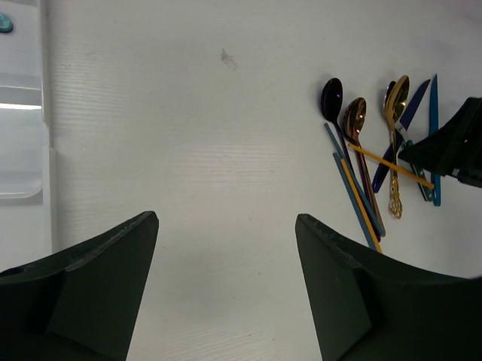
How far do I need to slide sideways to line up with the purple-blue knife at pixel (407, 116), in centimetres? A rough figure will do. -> 26 to the right
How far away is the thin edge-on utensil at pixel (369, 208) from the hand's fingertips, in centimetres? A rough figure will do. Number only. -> 32
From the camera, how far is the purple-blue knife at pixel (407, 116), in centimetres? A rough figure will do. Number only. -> 44
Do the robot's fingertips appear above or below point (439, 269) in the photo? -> above
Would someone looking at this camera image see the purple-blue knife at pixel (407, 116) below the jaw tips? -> no
